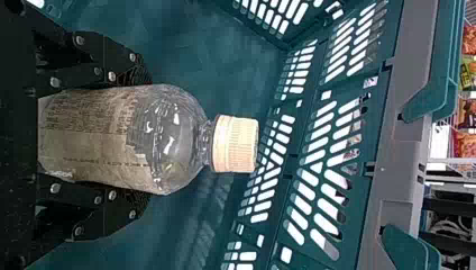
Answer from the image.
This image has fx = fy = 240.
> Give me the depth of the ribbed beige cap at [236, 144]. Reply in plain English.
13.6cm.
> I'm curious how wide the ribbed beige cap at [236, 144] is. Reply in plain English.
2.5cm
